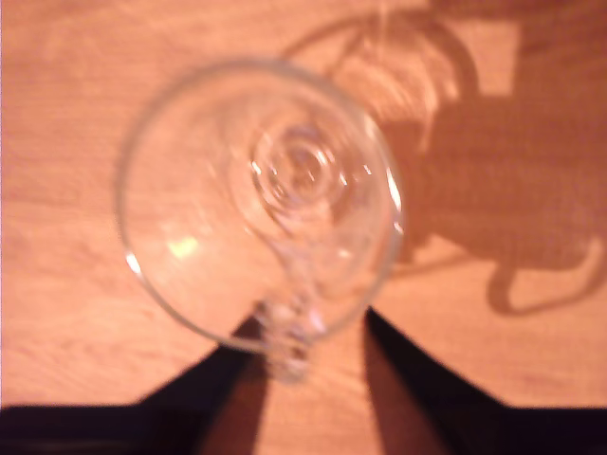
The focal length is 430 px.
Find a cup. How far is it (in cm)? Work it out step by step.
Pixel: (219, 190)
Endpoints: (137, 124), (381, 287)
Apparent span = √((381 − 137)² + (287 − 124)²) = 293 px
Actual span ≈ 14.2 cm
Distance = focal length × actual span / apparent span = 430 × 14.2 / 293 = 20.8 cm
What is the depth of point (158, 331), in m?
0.229
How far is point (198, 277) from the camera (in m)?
0.222
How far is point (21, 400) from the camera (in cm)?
24.6
